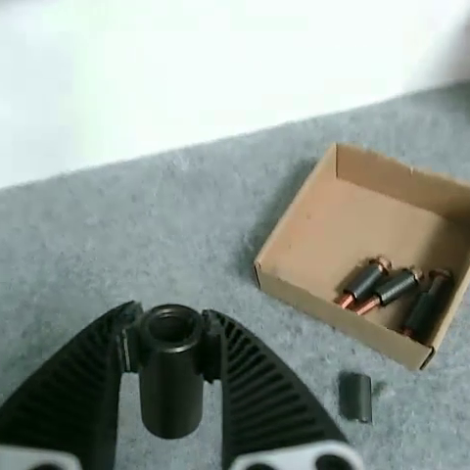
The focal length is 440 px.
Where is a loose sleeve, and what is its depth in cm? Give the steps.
Pixel: (354, 397)
Edges: (354, 372), (354, 420)
Size in pixels = 420 - 372 = 48 px
Actual size ≈ 3.5 cm
Distance = focal length × actual size / size in pixels = 440 × 3.5 / 48 = 32.1 cm
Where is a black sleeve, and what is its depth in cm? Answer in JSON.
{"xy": [168, 383], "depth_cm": 11.3}
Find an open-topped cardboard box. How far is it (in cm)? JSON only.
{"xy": [320, 305], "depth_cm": 36.6}
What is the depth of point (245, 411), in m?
0.087
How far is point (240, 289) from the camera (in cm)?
42.4
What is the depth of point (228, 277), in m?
0.434
